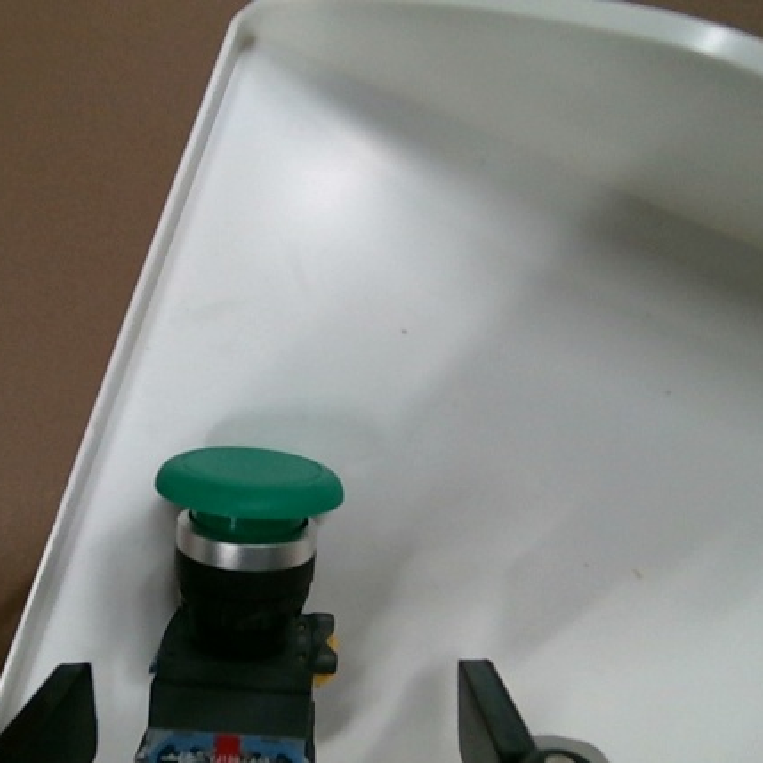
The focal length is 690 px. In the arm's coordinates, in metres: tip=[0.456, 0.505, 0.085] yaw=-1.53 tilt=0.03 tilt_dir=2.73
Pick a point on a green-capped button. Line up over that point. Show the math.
Green-capped button: at (244, 587)
Going straight down, the gripper lands at: (275, 680)
Offset right in the image ≈ -0.008 m
Offset up in the image ≈ 0.020 m
Image right, in the arm's axes = (cos(yaw), sin(yaw)) = (cos(-1.53), sin(-1.53)) = (0.041, -0.999)
Image up, in the arm's axes = (-sin(yaw), cos(yaw)) = (0.999, 0.041)
Move = offset right × image right + offset up × image up = -0.008 × (0.041, -0.999) + 0.020 × (0.999, 0.041) = (0.020, 0.009) m
Goal = tip + move = (0.456, 0.505) + (0.020, 0.009) = (0.476, 0.514) m
Length of the move = √(0.020² + 0.009²) = 0.022 m
Lined up already (within 0.02 m)? 0.022 ≥ 0.02, so no
